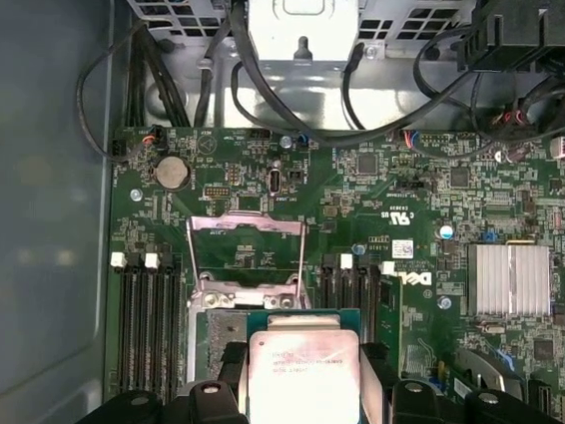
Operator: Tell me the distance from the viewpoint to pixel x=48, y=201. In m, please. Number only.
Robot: 0.191
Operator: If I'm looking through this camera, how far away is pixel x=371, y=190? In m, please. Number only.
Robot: 0.249
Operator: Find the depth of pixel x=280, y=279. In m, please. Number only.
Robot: 0.247
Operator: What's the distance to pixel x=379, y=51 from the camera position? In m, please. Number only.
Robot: 0.265
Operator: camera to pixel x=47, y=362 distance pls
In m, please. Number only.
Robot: 0.193
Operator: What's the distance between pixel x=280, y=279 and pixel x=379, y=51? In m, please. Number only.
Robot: 0.166
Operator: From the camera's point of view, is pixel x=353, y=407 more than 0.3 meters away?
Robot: no
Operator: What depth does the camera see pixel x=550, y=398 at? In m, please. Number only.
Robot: 0.233
